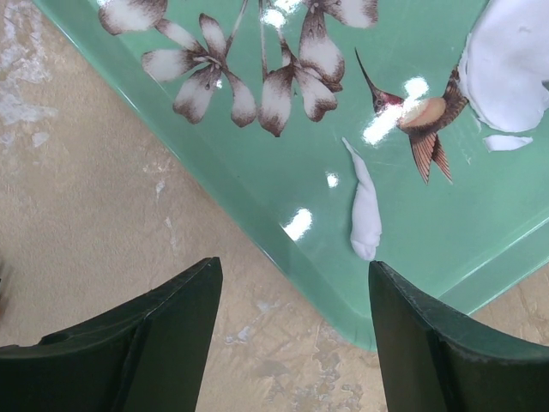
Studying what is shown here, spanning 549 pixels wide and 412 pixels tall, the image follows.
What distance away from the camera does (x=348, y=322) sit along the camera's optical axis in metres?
0.21

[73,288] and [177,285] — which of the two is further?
[73,288]

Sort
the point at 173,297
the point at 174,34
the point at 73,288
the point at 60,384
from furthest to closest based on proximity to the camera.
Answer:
the point at 73,288, the point at 174,34, the point at 173,297, the point at 60,384

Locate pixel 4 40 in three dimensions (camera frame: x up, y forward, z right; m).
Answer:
(0.065, 0.158, -0.106)

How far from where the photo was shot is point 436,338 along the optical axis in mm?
71

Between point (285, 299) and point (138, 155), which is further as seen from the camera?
point (285, 299)

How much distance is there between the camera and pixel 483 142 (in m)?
0.18

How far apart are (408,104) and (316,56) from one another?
0.165 feet

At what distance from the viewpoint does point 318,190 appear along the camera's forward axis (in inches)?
7.33

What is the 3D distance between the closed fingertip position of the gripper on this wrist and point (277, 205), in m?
0.05

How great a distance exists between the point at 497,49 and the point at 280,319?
182mm

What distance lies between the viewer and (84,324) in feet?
0.29

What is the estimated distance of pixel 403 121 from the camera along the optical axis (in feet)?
0.58

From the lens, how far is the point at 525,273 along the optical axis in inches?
7.80

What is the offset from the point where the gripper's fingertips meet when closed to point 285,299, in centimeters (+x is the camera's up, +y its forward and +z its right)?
(-2.8, 6.6, -0.1)

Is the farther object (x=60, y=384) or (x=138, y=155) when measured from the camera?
(x=138, y=155)

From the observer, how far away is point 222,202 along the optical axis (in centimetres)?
17.5

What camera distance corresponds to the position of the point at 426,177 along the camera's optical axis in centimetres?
18.8

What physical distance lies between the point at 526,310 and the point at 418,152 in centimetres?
15.0

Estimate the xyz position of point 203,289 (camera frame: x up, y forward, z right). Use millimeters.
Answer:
(-28, 128, -24)

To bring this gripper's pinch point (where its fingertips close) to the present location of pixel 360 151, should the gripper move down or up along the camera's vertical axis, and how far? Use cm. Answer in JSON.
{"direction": "up", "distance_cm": 5.3}

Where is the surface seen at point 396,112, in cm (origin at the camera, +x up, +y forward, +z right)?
(4.6, 17.4, 5.9)

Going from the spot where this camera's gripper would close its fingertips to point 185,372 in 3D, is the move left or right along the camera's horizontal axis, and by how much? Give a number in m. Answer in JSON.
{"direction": "left", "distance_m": 0.034}

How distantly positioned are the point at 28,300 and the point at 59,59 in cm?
12.1

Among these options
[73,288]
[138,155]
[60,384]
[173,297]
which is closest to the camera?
[60,384]

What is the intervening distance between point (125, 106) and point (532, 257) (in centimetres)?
23.1

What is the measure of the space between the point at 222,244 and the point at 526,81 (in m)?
0.17
